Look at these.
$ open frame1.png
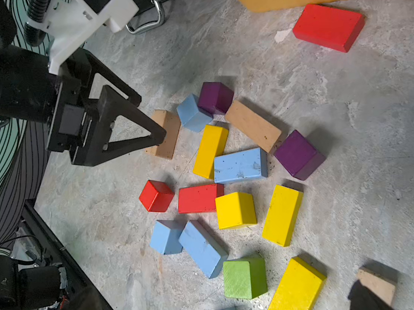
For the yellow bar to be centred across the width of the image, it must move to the left.
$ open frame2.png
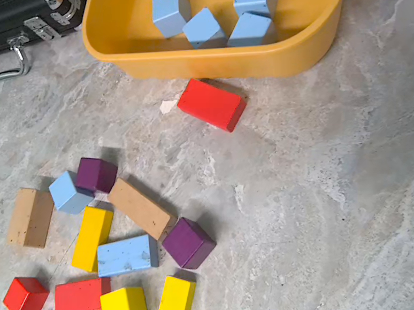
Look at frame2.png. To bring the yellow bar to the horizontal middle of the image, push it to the right.
